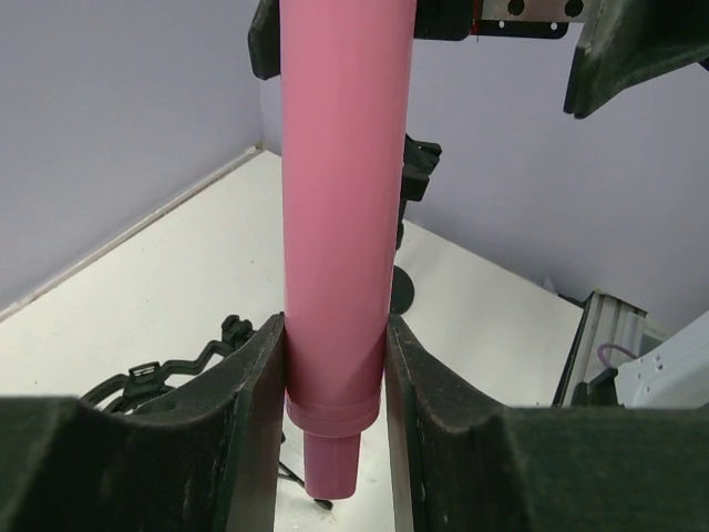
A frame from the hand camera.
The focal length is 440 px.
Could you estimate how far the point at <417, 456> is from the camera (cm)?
6.5 centimetres.
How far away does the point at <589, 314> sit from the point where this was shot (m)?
0.738 metres.
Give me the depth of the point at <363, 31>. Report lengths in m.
0.098 metres.
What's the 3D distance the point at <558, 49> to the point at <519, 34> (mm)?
498 millimetres.
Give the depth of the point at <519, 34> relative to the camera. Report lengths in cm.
17.0 centimetres.
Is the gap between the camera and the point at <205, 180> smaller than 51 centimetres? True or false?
False.
